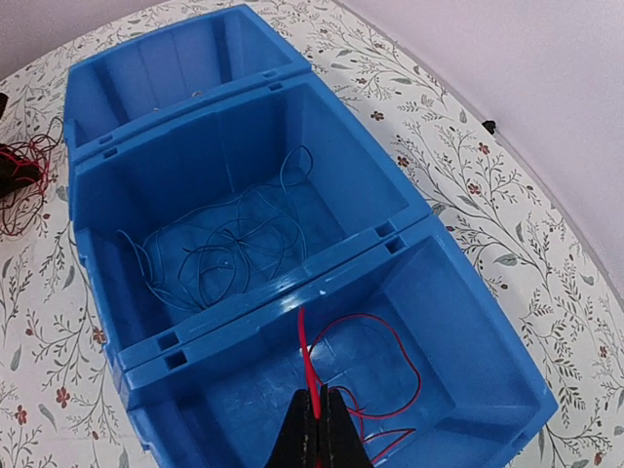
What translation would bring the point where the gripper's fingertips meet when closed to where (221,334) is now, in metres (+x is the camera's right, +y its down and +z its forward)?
(-0.047, -0.001, 0.063)

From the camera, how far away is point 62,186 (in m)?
0.31

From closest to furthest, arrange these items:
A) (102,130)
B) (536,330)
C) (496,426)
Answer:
(496,426)
(536,330)
(102,130)

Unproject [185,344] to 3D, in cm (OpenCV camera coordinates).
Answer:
(-6.4, 5.7, 15.2)

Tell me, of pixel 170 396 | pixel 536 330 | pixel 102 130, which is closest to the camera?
pixel 170 396

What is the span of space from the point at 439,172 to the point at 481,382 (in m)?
0.24

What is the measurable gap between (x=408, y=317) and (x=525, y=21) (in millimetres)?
375

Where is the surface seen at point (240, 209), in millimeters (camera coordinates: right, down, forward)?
(-69, -22, 312)

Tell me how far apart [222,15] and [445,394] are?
0.43 metres

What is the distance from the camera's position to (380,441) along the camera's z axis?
0.748ft

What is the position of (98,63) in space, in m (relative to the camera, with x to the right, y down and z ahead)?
(-0.218, -0.171, 0.260)

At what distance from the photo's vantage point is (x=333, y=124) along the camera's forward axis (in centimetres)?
24.0

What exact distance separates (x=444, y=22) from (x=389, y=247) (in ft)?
1.34

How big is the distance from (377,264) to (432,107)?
32.0 centimetres

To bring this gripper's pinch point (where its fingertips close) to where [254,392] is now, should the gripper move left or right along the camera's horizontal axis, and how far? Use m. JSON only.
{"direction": "left", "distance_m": 0.047}

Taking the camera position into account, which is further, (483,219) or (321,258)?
(483,219)

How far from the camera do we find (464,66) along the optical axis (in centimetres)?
41.3

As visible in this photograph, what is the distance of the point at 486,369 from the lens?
0.618 feet

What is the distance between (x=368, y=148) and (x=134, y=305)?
9.00 inches

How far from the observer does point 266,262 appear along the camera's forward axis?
0.953 ft

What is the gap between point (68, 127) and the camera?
0.28 metres

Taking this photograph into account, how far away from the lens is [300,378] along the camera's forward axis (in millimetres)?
248

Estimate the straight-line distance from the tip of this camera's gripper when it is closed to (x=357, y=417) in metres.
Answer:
0.18

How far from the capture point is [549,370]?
0.856ft

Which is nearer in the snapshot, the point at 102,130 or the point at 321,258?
the point at 321,258

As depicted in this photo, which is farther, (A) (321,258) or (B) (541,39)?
(B) (541,39)

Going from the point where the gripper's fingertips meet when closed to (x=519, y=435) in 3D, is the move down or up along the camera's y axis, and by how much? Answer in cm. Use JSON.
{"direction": "down", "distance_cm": 6.4}
